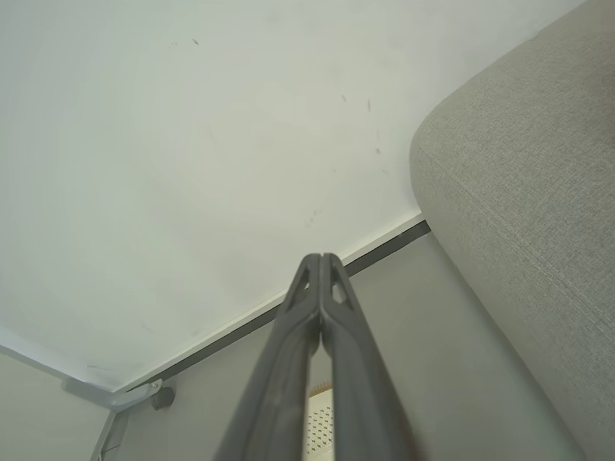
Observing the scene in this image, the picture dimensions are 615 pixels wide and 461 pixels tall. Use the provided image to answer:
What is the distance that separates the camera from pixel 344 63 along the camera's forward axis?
0.536m

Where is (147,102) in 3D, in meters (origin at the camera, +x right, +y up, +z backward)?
(-0.272, 0.218, -0.561)

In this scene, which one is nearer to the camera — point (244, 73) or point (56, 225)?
point (244, 73)

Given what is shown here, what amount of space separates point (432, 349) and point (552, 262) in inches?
15.43

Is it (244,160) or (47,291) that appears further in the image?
(47,291)

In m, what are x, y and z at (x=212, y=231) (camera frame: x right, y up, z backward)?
(-0.210, -0.003, -0.705)

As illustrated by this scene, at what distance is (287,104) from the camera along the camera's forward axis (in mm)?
569

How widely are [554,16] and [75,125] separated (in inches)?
33.17

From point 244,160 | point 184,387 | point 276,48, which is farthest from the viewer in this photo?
point 184,387

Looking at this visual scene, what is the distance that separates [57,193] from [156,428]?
0.683 meters

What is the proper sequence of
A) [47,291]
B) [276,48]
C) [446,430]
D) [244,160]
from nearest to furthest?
[446,430] → [276,48] → [244,160] → [47,291]

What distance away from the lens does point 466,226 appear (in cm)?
31.8

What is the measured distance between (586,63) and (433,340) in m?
0.464

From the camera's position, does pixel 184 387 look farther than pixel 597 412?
Yes

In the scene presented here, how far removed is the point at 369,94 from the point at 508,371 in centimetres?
52.0

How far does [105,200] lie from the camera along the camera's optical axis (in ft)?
2.153

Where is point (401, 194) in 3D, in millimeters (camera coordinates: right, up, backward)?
(206, 79, -672)

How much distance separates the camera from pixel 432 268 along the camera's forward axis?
2.165ft

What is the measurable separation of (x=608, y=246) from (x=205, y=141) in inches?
23.40

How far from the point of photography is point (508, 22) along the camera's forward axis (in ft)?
1.641

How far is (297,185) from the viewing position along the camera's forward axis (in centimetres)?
65.3

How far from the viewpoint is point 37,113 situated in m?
0.561

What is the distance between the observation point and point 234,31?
50.9cm
